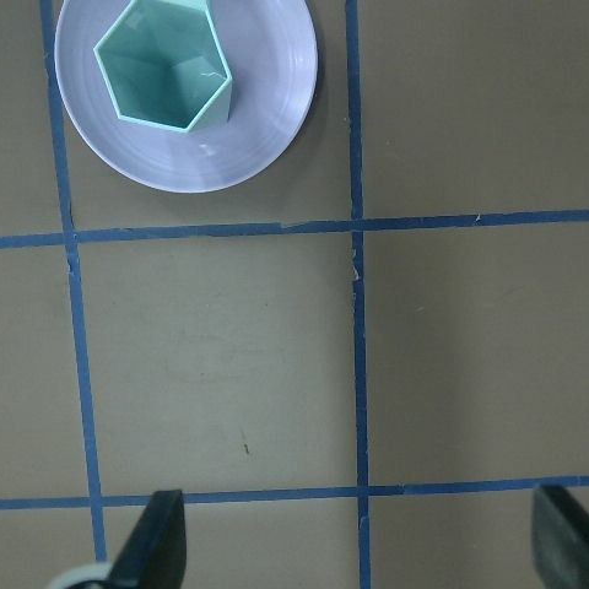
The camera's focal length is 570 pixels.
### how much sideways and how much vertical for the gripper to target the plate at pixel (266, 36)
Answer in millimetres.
50 to the left and 231 up

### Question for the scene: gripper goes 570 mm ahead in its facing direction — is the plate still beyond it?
No

